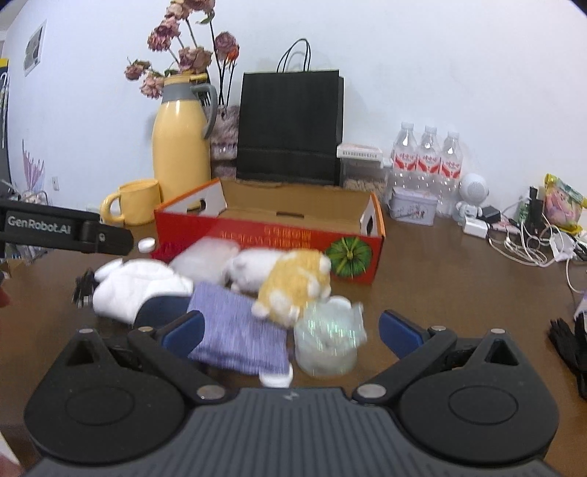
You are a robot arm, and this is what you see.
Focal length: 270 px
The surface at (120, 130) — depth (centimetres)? 86.7 cm
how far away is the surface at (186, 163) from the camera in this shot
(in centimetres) 54.9 cm
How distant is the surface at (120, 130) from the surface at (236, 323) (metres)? 1.048 m
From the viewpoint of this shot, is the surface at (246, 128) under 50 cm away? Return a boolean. false
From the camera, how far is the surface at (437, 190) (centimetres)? 61.2 cm
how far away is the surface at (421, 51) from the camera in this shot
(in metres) 0.516 m
